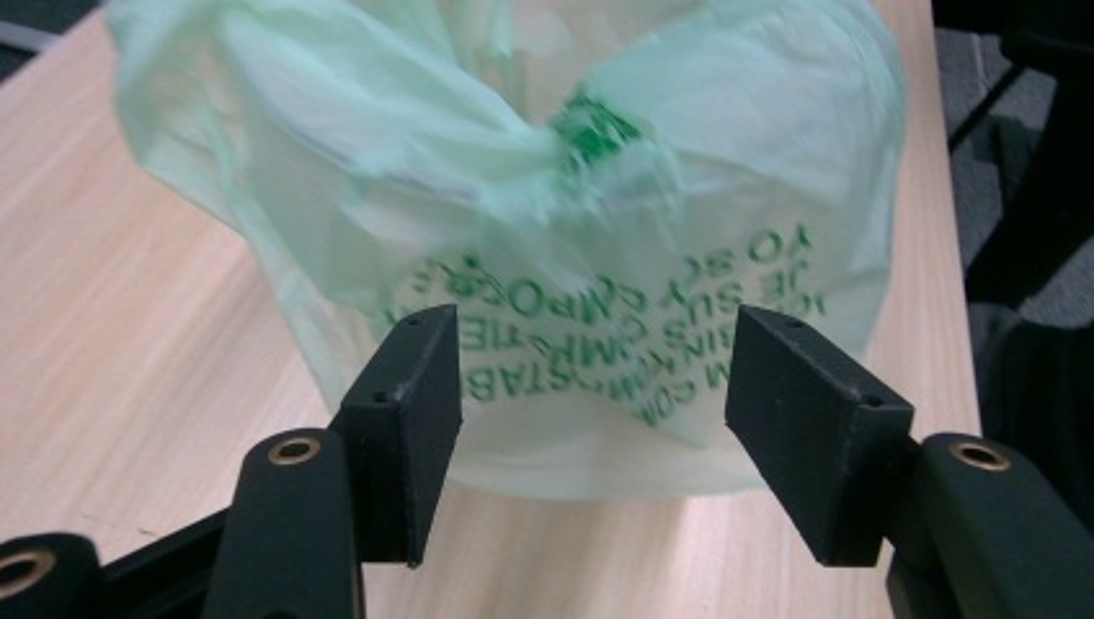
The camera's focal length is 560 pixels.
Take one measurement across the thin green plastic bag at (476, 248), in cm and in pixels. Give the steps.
True span ≈ 17.1 cm
Edges: (254, 248), (888, 248)
Apparent span = 888 - 254 = 634 px
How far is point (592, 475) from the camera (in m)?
0.17
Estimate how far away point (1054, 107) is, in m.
0.41
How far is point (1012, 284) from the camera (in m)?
0.51
